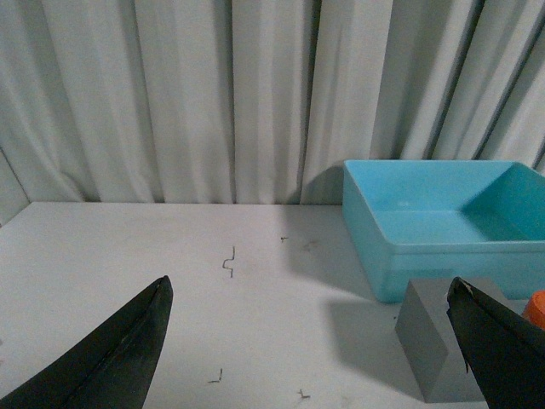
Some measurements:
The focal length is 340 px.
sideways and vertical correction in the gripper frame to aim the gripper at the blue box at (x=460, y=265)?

Move 21.2 centimeters to the right and 18.5 centimeters down.

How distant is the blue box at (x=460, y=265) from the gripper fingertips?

It measures 36.4 centimeters.

